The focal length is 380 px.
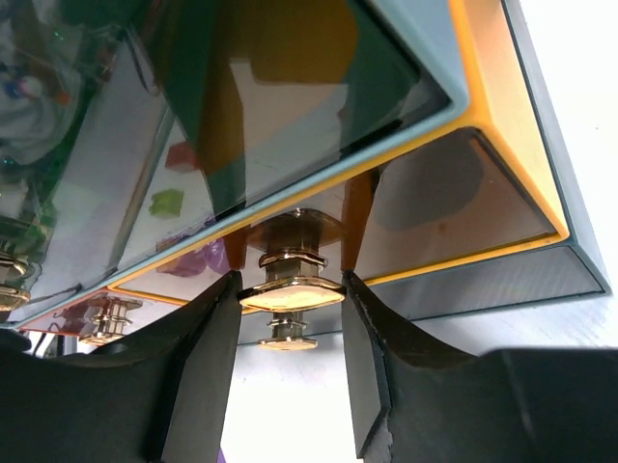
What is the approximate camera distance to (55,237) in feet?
0.40

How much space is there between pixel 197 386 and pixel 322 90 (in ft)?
0.23

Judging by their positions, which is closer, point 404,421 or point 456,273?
point 404,421

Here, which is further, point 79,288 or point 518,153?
point 79,288

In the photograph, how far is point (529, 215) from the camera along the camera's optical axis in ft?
0.33

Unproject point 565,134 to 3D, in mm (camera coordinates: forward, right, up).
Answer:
(200, 137, 55)

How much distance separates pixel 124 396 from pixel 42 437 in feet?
0.04

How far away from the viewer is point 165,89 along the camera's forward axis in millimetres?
63

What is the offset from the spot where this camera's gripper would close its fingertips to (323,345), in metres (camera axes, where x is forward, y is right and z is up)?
(0.120, 0.017, -0.061)

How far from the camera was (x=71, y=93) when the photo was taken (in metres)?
0.07

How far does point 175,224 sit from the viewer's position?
0.11m

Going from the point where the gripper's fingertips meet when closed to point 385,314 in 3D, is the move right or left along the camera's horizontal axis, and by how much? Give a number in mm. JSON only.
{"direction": "right", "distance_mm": 26}

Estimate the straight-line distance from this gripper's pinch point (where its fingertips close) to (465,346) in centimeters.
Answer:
11.3

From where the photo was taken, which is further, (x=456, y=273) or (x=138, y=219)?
(x=456, y=273)

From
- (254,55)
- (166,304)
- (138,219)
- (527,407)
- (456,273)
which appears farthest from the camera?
(166,304)

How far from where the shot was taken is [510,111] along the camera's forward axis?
8.1 cm

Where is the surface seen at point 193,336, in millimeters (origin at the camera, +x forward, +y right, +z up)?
(85, -26, -22)

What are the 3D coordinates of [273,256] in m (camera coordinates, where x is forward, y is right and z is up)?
(0.129, -0.012, -0.006)

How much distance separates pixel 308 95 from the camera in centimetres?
6.3

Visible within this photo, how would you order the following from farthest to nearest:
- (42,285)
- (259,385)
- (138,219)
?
(259,385) > (42,285) > (138,219)

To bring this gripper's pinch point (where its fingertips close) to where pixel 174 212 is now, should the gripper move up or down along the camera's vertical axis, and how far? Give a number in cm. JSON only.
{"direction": "up", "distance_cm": 2.3}

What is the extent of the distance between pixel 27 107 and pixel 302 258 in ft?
0.27

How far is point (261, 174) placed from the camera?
8.4cm

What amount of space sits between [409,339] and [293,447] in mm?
219

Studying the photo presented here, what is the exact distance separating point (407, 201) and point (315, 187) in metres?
0.03

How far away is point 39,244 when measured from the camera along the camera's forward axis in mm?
128
